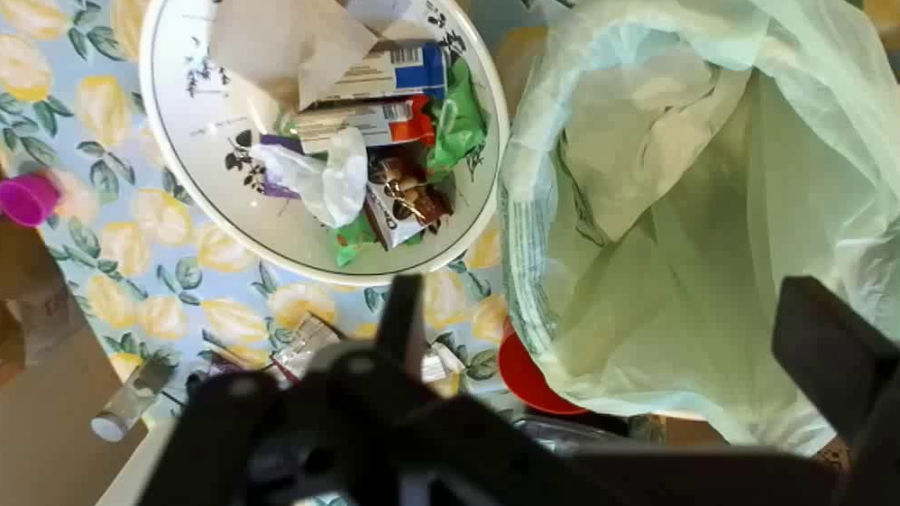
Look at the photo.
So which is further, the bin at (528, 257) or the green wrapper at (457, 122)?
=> The green wrapper.
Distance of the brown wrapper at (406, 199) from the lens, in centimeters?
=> 59.9 cm.
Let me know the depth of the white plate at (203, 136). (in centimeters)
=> 62.7 cm.
